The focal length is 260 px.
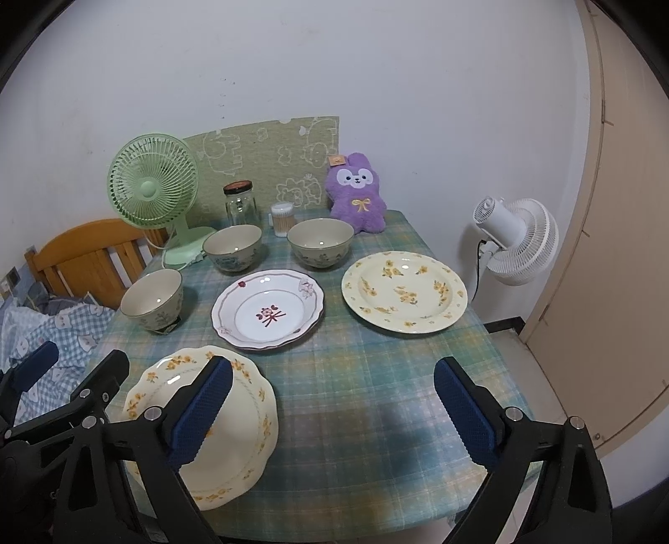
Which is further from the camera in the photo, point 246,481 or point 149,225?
point 149,225

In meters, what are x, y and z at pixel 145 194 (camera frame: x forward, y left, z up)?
(0.390, 0.373, 0.183)

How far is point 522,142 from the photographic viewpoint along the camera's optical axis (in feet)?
1.99

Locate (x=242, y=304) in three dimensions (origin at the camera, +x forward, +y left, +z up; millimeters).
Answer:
(416, 151, -30)

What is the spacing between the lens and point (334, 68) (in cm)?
47.9

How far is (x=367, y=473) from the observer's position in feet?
0.71

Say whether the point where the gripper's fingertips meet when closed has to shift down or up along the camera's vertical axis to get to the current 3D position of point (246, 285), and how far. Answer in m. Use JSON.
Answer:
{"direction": "up", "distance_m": 0.039}

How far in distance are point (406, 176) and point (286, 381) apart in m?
0.64

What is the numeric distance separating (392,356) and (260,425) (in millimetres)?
193

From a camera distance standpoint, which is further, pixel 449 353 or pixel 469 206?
pixel 469 206

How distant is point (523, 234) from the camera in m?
0.59

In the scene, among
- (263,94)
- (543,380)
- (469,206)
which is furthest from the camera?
(543,380)

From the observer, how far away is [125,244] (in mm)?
660

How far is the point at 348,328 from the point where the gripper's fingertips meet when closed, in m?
0.25

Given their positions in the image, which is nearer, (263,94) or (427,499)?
(427,499)

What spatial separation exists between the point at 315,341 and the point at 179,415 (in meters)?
0.30

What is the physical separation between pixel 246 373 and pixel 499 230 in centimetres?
70.6

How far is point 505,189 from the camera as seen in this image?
0.72 meters

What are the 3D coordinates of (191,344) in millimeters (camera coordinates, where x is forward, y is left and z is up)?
(359, 223, -92)

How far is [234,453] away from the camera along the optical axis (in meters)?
0.22

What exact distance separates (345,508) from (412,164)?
77.7cm

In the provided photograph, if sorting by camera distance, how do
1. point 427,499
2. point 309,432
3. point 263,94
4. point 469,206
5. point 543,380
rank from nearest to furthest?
point 427,499 < point 309,432 < point 263,94 < point 469,206 < point 543,380

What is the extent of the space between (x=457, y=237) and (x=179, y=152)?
873 millimetres

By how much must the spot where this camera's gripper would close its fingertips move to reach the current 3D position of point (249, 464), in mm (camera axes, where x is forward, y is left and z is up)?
(77, 85, -143)

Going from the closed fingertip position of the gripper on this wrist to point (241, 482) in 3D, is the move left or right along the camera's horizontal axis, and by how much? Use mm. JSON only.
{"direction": "left", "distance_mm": 89}

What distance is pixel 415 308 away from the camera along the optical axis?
0.40m

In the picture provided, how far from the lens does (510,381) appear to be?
27.9cm
